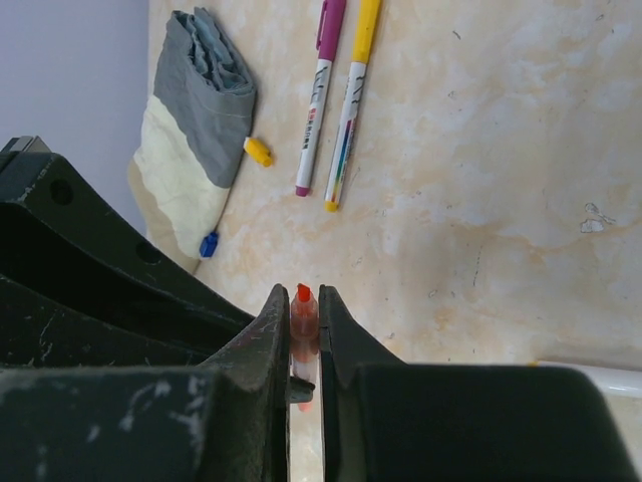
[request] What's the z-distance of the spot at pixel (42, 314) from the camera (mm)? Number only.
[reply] 102
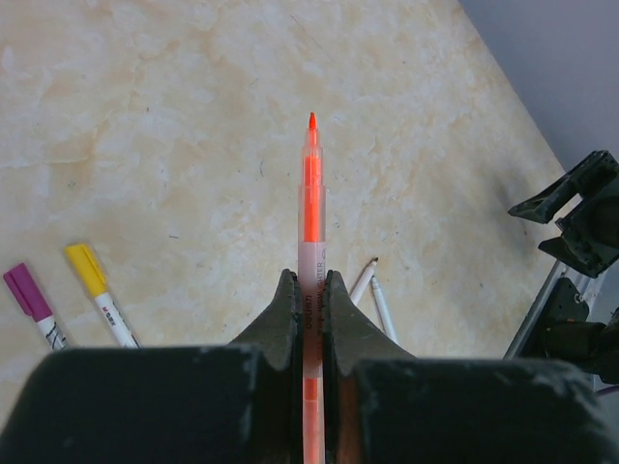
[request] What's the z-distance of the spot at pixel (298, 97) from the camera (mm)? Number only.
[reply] 388
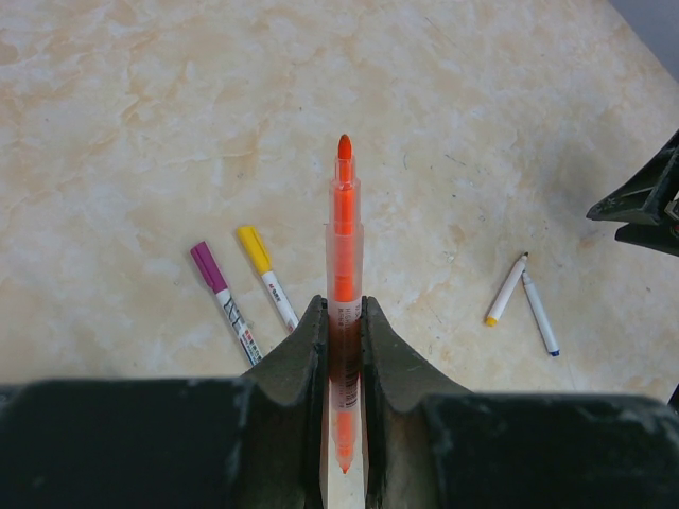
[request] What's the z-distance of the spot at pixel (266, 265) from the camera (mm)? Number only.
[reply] 323
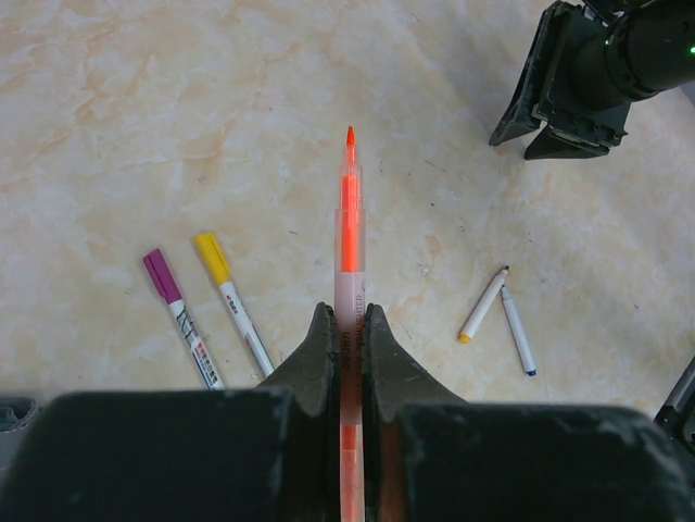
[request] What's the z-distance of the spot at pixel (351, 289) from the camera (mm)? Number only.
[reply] 129
